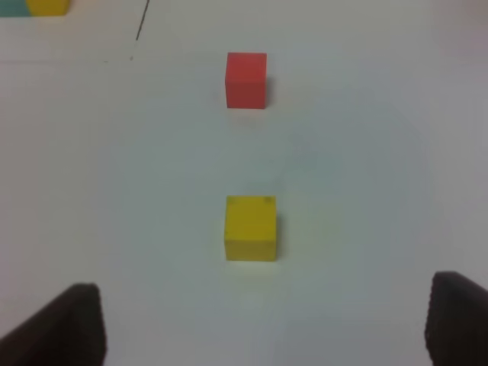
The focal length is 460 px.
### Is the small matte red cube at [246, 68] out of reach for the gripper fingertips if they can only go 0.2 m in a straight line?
yes

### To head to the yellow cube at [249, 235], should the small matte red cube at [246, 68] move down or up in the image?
down

